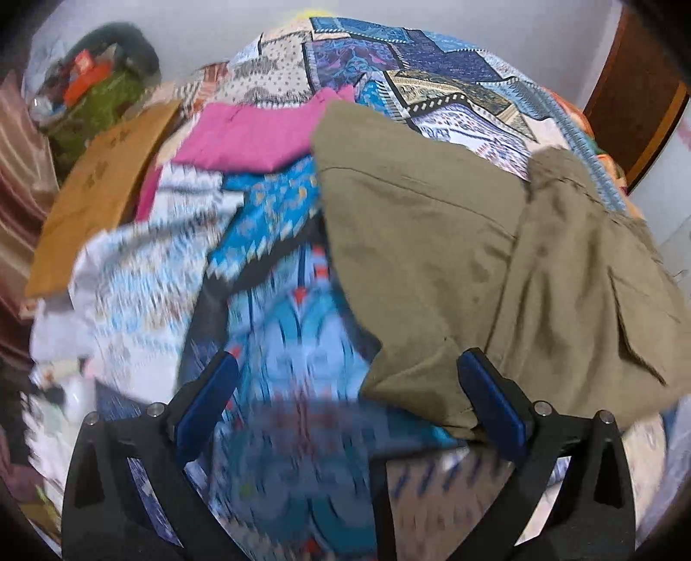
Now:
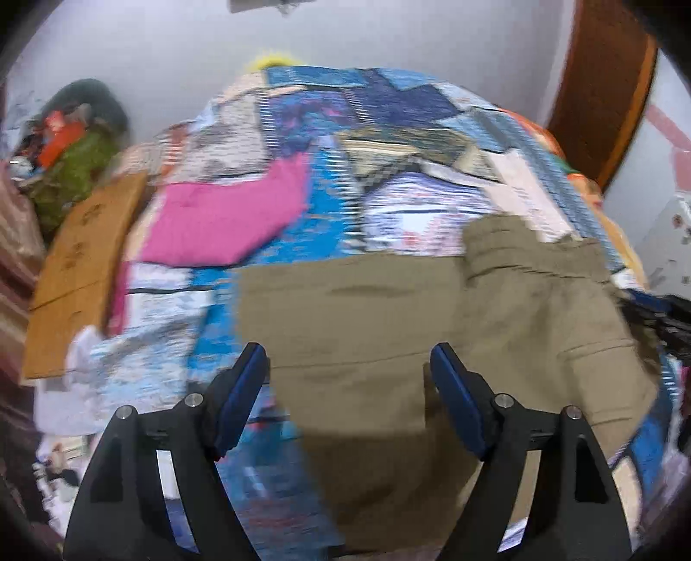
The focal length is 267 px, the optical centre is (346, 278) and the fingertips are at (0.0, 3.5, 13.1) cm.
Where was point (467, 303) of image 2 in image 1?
[529, 210]
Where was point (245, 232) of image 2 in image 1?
[286, 144]
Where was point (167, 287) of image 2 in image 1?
[200, 187]
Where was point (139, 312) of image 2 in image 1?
[165, 208]
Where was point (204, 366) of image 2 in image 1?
[231, 259]
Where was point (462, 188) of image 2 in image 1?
[506, 133]
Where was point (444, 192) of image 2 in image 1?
[490, 129]
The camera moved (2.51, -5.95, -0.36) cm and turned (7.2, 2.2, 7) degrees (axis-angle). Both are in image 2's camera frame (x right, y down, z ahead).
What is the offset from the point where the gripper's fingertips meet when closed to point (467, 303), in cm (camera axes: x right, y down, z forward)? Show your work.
Match in image 1: (529, 210)
Lens distortion: too large to triangulate
Depth: about 14.2 cm
Right of the camera: about 6.9 cm
Down from the camera: about 1.5 cm
From the fingertips = (right, down, depth) - fingertips = (6.9, 1.5, 14.2) - (0.0, 3.5, 13.1) = (6.9, -2.0, 1.1) cm
Would the fingertips close on that exact spot? no
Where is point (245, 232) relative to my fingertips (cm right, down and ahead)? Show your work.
Match in image 1: (286, 144)
Lens distortion: too large to triangulate
Depth: about 30.3 cm
Right of the camera: about -12.3 cm
Down from the camera: about -5.5 cm
From the fingertips = (right, down, depth) - fingertips = (-12.3, -5.5, 30.3) - (0.0, 3.5, 13.1) = (-12.3, -9.0, 17.2) cm
Would the fingertips close on that exact spot? no
